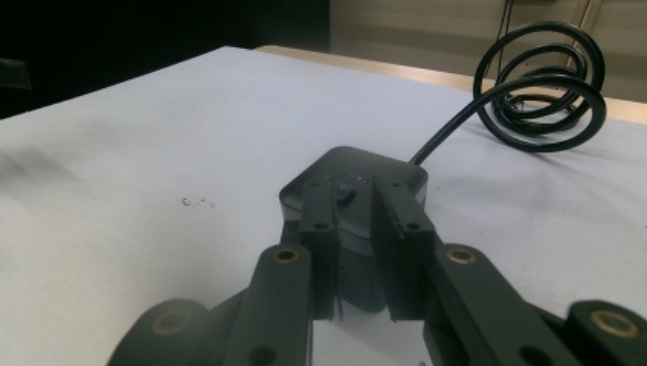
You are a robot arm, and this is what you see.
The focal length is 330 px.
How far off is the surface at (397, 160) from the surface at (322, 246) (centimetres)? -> About 10.6 centimetres.
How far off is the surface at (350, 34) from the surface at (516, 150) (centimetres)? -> About 152.7 centimetres.
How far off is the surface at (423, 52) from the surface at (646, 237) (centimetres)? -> About 141.2 centimetres.
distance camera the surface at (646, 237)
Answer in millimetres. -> About 190 millimetres.
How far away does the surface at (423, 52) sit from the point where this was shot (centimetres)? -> About 144.1 centimetres.
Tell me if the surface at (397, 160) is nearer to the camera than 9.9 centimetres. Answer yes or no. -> No.
